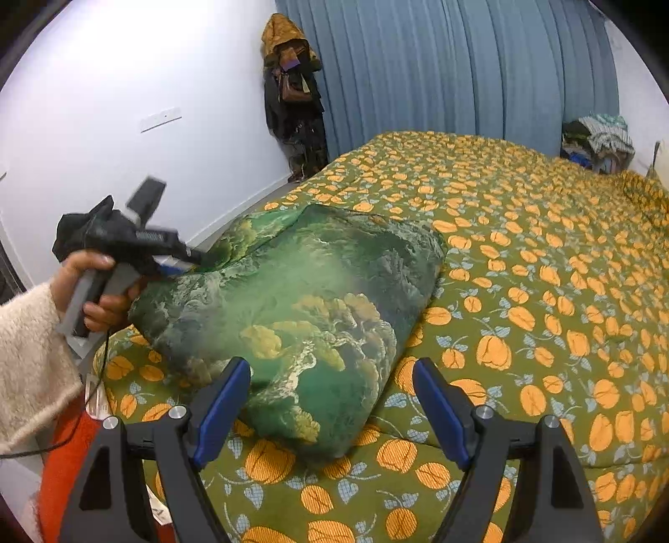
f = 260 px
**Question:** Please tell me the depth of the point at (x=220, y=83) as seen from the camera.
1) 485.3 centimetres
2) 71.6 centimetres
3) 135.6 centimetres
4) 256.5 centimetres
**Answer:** 3

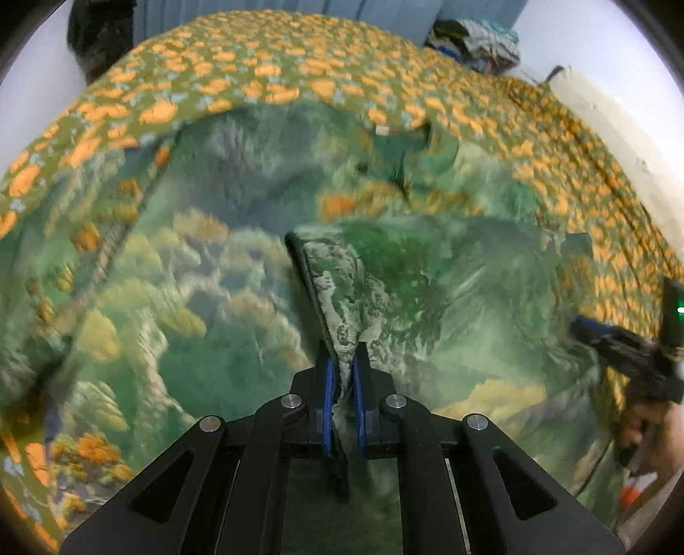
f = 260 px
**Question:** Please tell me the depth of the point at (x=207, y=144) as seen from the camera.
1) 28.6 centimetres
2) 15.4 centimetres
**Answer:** 2

